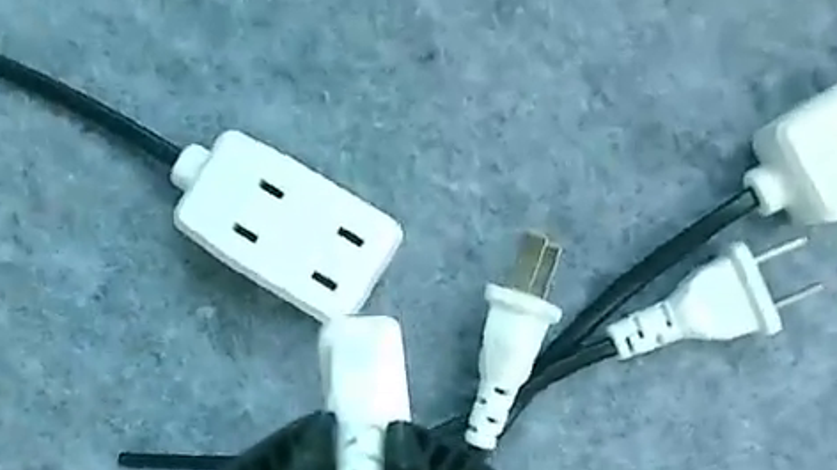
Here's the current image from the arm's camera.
Tell me how long the white plug seen at 270,217 is, end to end. (Unit: m) Roughly is fine. Reply in plain English.
Answer:
Around 0.06 metres long.
To pick up the white plug seen at 270,217, how wide is it across, in m? Roughly is fine. Reply in plain English.
Answer:
I'd put it at 0.03 metres.
Looking at this photo, what's the depth of the white plug seen at 270,217, in m? Roughly is fine. Reply in plain English.
Answer:
0.19 metres.
